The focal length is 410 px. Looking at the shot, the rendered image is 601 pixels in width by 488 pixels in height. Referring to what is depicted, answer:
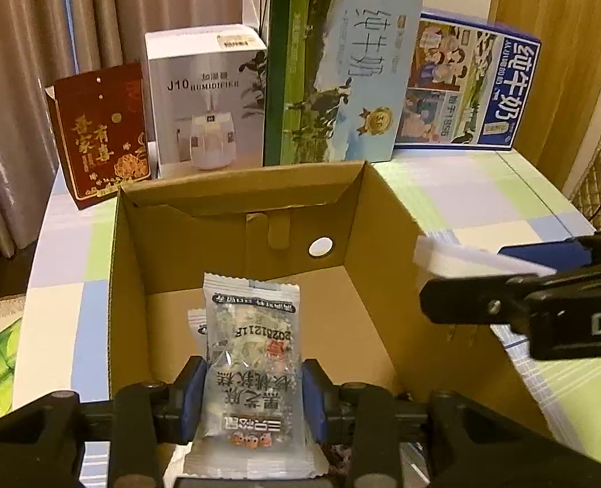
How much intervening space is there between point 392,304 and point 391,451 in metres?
0.281

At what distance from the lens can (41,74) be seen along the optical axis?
108.6 centimetres

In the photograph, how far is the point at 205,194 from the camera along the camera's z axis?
323 millimetres

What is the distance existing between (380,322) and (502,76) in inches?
19.59

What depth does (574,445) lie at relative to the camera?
0.963 feet

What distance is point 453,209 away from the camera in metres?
0.542

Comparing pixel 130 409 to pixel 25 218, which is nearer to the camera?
pixel 130 409

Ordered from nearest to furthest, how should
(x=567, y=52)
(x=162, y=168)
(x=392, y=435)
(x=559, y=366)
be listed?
(x=392, y=435) → (x=559, y=366) → (x=162, y=168) → (x=567, y=52)

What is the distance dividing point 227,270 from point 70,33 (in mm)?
1155

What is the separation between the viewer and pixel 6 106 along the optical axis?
1.094 m

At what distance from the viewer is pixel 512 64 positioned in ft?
1.907

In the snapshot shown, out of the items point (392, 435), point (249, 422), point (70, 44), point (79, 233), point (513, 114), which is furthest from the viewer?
point (70, 44)

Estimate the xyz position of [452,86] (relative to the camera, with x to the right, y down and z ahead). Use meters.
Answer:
(0.245, -0.250, 0.589)

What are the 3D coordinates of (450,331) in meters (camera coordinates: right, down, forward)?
(0.104, 0.058, 0.264)

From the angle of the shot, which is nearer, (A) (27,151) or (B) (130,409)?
(B) (130,409)

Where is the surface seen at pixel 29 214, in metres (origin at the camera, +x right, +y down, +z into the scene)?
(-1.056, -0.131, 1.364)

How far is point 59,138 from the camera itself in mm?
409

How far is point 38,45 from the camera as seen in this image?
1.026 meters

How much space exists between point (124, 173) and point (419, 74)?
441 millimetres

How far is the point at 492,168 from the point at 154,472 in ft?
2.308

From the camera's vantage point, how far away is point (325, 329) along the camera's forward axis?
0.374 meters

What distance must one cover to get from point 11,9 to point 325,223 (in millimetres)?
1300

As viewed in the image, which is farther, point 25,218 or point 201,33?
point 25,218
